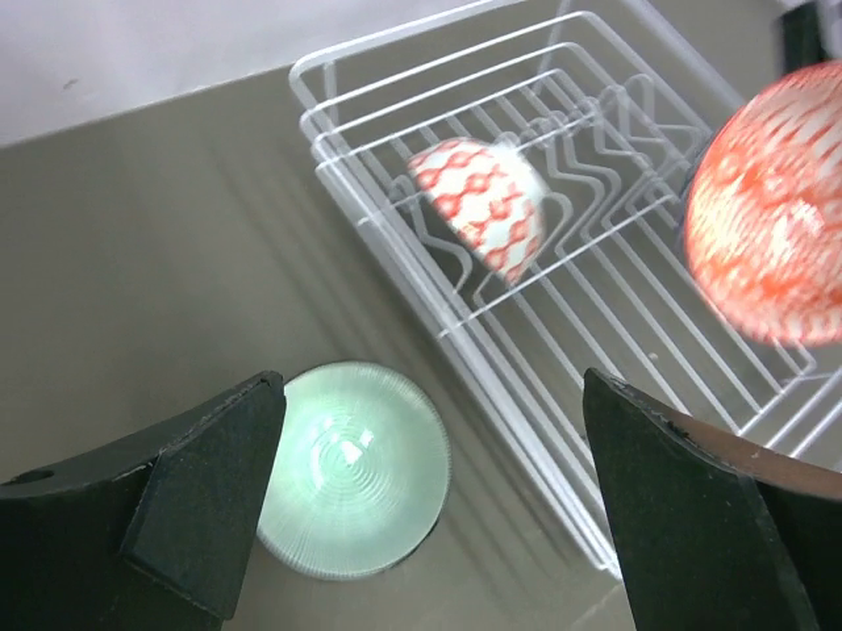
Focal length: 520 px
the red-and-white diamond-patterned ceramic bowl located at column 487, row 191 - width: 9.4 centimetres
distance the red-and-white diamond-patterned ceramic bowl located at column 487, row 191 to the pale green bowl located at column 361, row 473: 18.6 centimetres
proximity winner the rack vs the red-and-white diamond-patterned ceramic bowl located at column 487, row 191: the red-and-white diamond-patterned ceramic bowl
